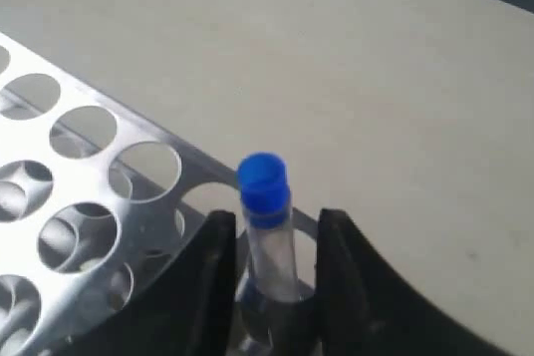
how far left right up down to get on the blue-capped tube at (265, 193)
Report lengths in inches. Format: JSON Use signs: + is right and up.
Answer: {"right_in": -0.1, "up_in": 0.6}
